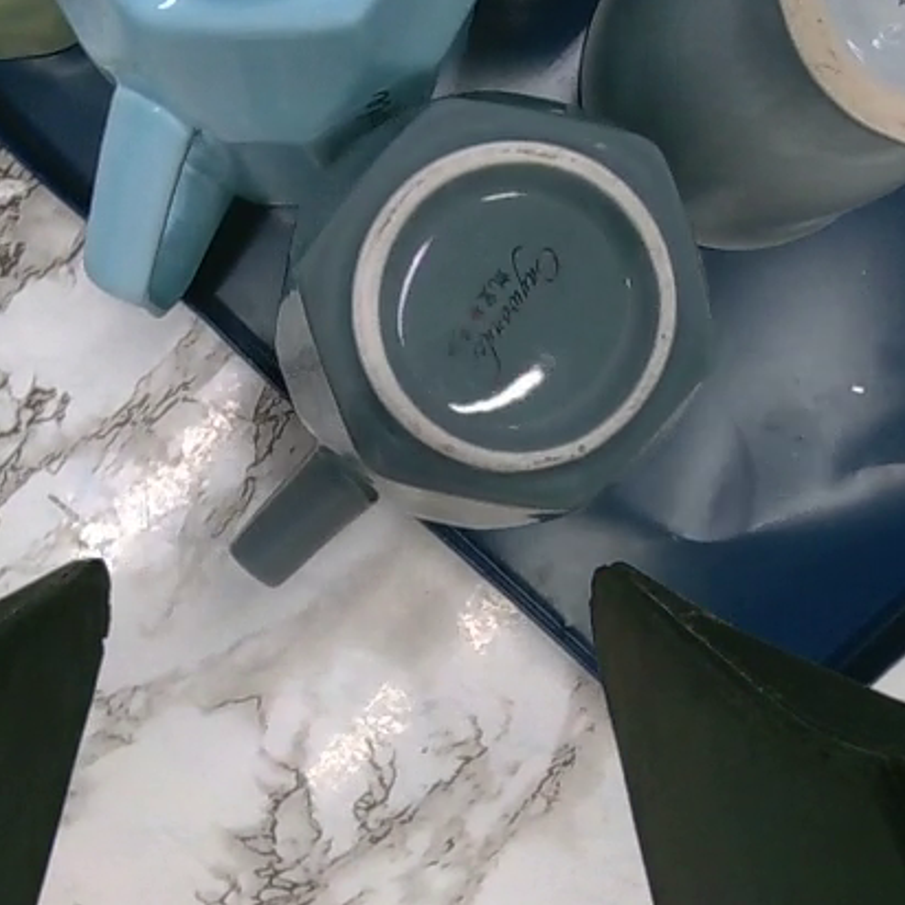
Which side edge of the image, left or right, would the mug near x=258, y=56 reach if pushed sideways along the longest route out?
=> Right.
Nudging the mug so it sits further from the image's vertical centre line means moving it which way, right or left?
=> Left.
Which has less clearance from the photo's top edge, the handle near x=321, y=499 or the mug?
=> The mug.
